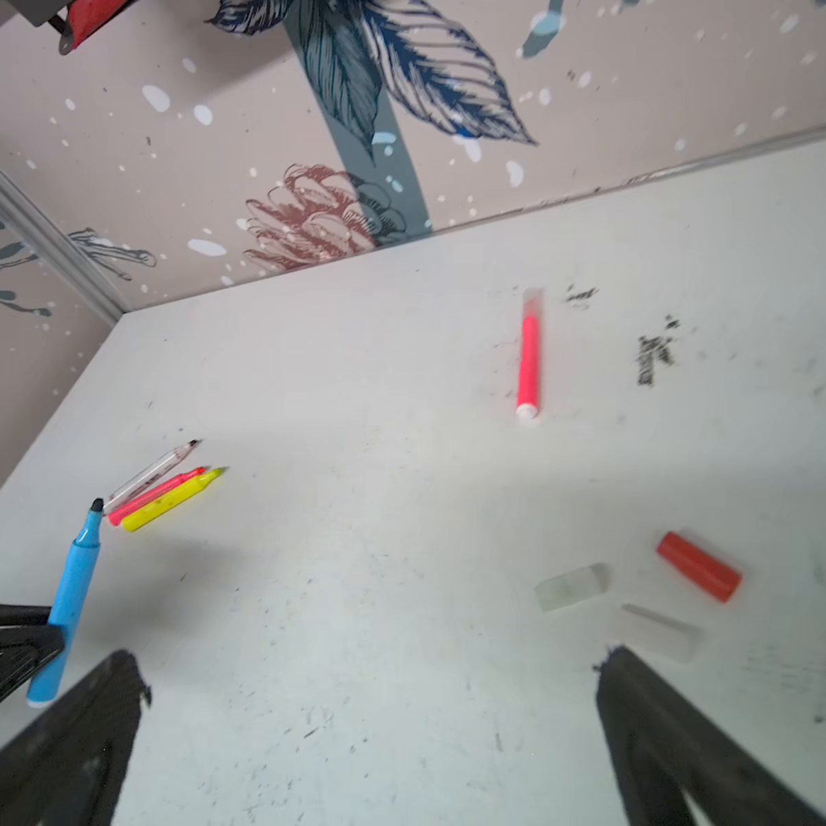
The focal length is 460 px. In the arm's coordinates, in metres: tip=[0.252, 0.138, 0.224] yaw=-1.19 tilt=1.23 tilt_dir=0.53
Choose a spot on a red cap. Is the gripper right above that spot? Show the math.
Red cap: at (710, 575)
Where the gripper would land: (529, 781)
Offset right in the image: about 0.117 m
Offset up in the image: about 0.077 m
Image right, in the arm's axes = (cos(yaw), sin(yaw)) = (cos(-1.19), sin(-1.19)) = (0.372, -0.928)
Image up, in the arm's axes = (-sin(yaw), cos(yaw)) = (0.928, 0.372)
Move = offset right * image right + offset up * image up = 0.117 * (0.372, -0.928) + 0.077 * (0.928, 0.372) = (0.115, -0.080) m
New position = tip + move = (0.252, 0.138) + (0.115, -0.080) = (0.367, 0.058) m
Length of the move = sqrt(0.115^2 + (-0.080)^2) = 0.140 m
Lined up (within 0.02 m)? 0.140 >= 0.02, so no
